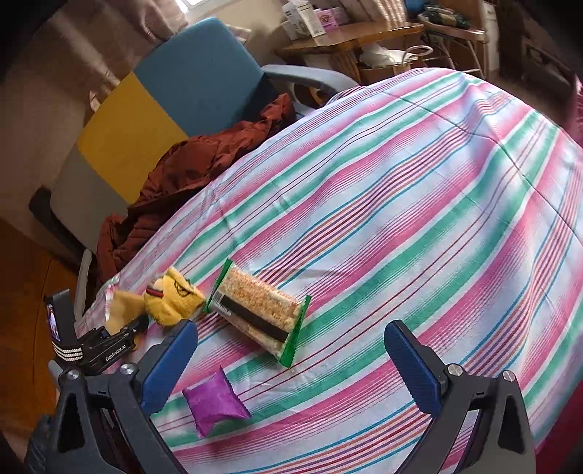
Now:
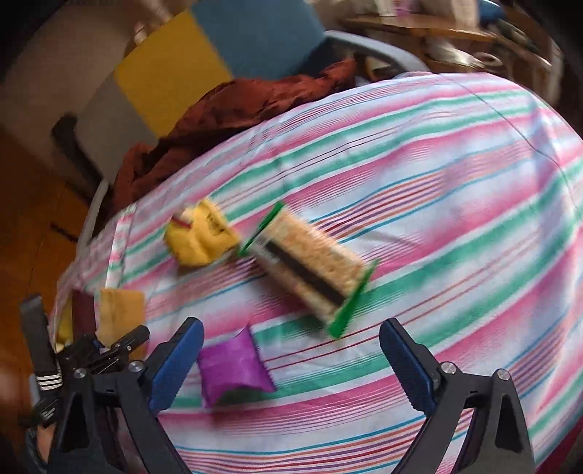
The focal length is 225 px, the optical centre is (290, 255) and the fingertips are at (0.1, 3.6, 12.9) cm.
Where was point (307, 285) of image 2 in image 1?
[255, 329]
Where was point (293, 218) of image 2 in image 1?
[239, 273]
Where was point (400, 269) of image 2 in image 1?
[334, 299]
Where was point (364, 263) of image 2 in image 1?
[299, 301]
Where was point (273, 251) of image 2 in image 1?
[226, 305]
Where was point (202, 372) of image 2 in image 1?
[192, 410]
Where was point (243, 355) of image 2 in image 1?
[220, 391]
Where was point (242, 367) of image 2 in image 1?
[221, 400]
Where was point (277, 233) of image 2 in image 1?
[228, 289]
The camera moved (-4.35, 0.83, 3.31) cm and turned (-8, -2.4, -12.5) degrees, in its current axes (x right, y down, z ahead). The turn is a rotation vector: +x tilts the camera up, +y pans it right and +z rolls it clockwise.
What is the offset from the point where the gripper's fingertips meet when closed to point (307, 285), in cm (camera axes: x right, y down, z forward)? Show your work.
Match in image 1: (255, 329)
Lens distortion: small
Corrected for the turn = (255, 329) rotated by (8, 2.4, 12.5) degrees = (254, 288)
Disparity in x = 254 − 307 = -53 px
Pixels from centre = 254 − 290 = -36 px
Depth = (focal length × move right − pixels from centre × move ahead) / disparity = (225 × (-4.35) − (-36) × 3.31) / (-53) = (-978.75 − (-119.16)) / (-53) = -859.59 / (-53) = 16.2 cm
Right of the camera = (x − centre x) × depth / focal length = (307 − 290) × 16.2 / 225 = 1.2 cm
Down from the camera = (y − centre y) × depth / focal length = (285 − 255) × 16.2 / 225 = 2.2 cm
Offset = (right, down, depth) − fingertips = (1.2, 2.2, 16.2) − (0.1, 3.6, 12.9) = (1.1, -1.4, 3.3) cm
If I closed now, would that point be between the fingertips? no
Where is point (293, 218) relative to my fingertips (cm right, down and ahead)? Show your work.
Match in image 1: (239, 273)
Lens distortion: small
Corrected for the turn = (239, 273) rotated by (8, 2.4, 12.5) degrees = (249, 231)
Disparity in x = 249 − 293 = -44 px
Pixels from centre = 249 − 290 = -41 px
Depth = (focal length × move right − pixels from centre × move ahead) / disparity = (225 × (-4.35) − (-41) × 3.31) / (-44) = (-978.75 − (-135.71)) / (-44) = -843.04 / (-44) = 19.2 cm
Right of the camera = (x − centre x) × depth / focal length = (293 − 290) × 19.2 / 225 = 0.3 cm
Down from the camera = (y − centre y) × depth / focal length = (218 − 255) × 19.2 / 225 = -3.2 cm
Offset = (right, down, depth) − fingertips = (0.3, -3.2, 19.2) − (0.1, 3.6, 12.9) = (0.2, -6.8, 6.3) cm
If I closed now, would that point be between the fingertips? no
